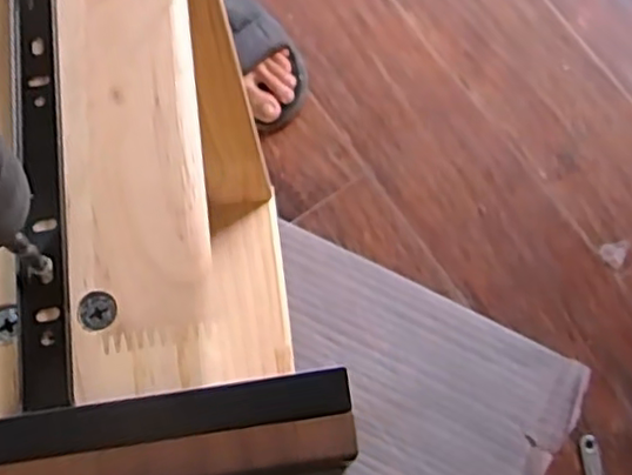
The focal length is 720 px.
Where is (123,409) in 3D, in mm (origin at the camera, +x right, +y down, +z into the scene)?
(-67, 60, 256)

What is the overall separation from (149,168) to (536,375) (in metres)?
0.612

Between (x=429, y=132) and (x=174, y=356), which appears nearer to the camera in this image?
(x=174, y=356)

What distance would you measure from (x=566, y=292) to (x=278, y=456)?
2.116 ft

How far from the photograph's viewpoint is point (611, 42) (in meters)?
0.896

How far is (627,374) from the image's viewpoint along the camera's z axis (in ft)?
2.576

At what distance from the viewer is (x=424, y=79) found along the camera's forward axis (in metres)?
0.888

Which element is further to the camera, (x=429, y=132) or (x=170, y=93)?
(x=429, y=132)

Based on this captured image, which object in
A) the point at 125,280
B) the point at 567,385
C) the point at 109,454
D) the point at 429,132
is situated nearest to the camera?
the point at 109,454

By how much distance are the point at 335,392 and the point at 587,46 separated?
0.781 metres

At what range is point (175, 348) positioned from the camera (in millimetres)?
263

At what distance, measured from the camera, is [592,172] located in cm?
84.6

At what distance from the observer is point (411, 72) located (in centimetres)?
89.0

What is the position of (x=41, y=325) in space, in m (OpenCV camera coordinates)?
(-0.099, 0.032, 0.266)

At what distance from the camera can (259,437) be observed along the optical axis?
0.804 feet

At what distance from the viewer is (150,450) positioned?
247 mm

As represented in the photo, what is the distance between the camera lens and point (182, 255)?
274 mm

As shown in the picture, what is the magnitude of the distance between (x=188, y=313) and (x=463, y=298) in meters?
0.590

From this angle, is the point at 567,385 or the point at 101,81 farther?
the point at 567,385

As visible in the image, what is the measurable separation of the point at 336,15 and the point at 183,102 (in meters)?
0.651

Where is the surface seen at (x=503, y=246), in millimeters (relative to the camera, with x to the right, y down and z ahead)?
(218, 10, 828)

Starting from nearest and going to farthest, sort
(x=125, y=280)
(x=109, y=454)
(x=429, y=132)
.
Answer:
(x=109, y=454) → (x=125, y=280) → (x=429, y=132)

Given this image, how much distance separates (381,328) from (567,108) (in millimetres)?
354
